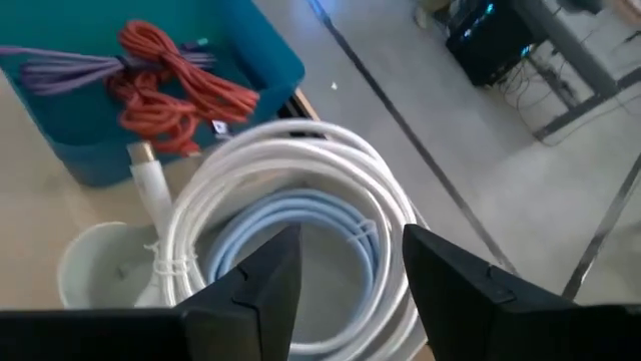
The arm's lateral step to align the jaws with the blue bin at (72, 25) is 194 millimeters left.
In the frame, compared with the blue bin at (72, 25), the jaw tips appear lower.
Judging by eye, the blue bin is 231 millimeters from the camera.
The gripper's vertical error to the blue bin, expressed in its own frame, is 80 millimeters up.
